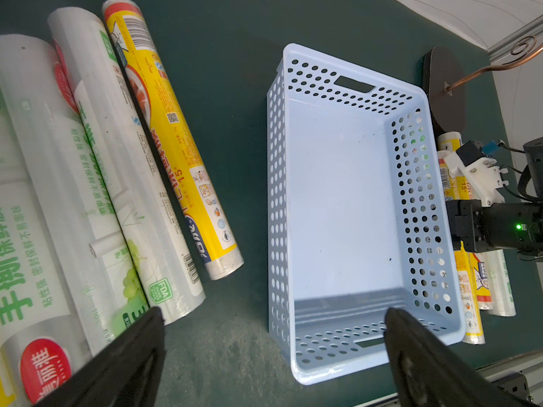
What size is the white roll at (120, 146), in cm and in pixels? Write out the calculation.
True span: about 29.7 cm
Opposite edges: (69, 7), (183, 316)
Span in pixels = sqrt((183 - 69)^2 + (316 - 7)^2) = 329 px
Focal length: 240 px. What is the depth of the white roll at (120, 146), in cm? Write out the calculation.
Distance from the camera = focal length * true span / span in pixels = 240 * 29.7 / 329 = 21.7 cm
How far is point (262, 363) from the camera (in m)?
0.279
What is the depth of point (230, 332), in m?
0.272
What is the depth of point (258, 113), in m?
0.342
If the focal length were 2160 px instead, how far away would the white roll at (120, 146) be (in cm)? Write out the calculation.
Distance from the camera = focal length * true span / span in pixels = 2160 * 29.7 / 329 = 195.0 cm
